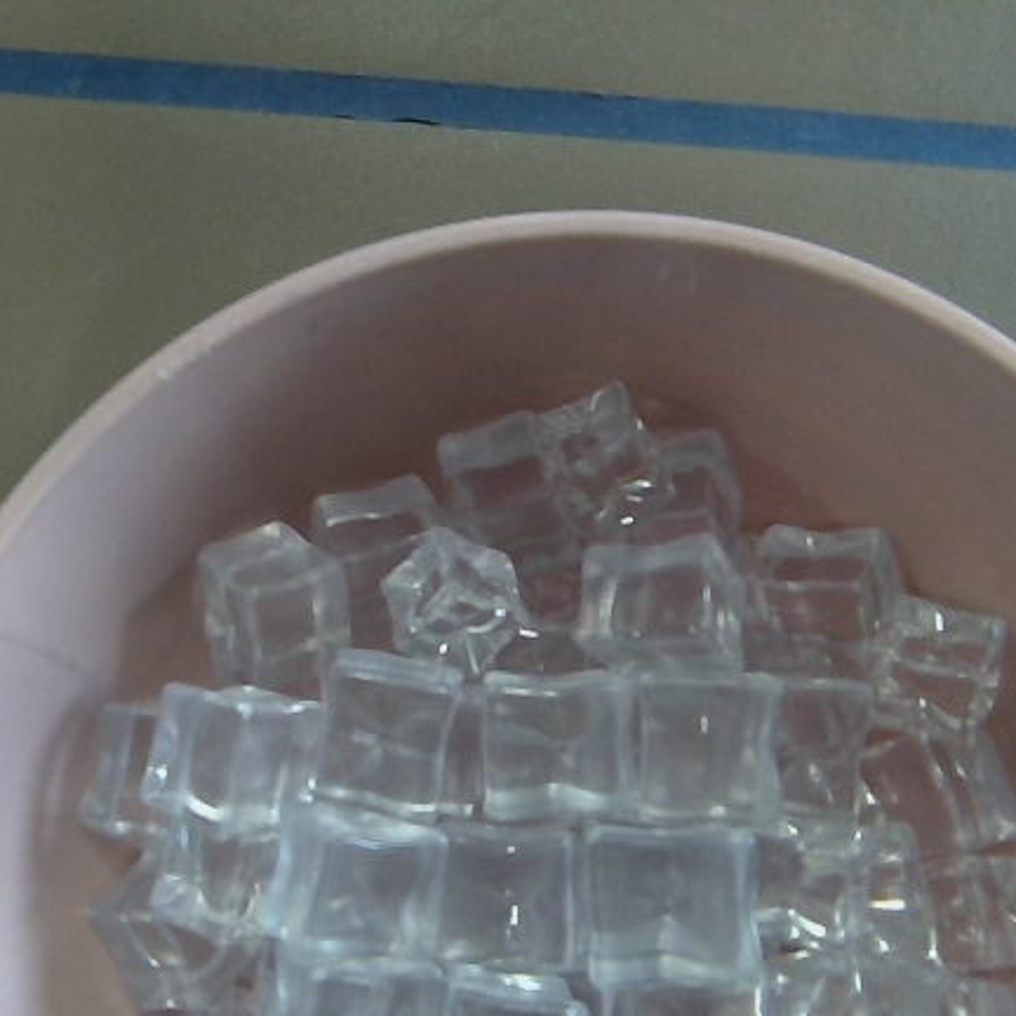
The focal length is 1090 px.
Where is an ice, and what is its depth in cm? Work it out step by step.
Pixel: (276, 589)
Edge pixels: (267, 525), (284, 689)
Span in the image = sqrt((284 - 267)**2 + (689 - 525)**2) = 165 px
Physical span ~ 3.2 cm
Depth = focal length * physical span / span in the image = 1090 * 3.2 / 165 = 21.1 cm
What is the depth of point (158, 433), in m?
0.16
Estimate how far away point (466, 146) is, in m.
0.24
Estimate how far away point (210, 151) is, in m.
0.24
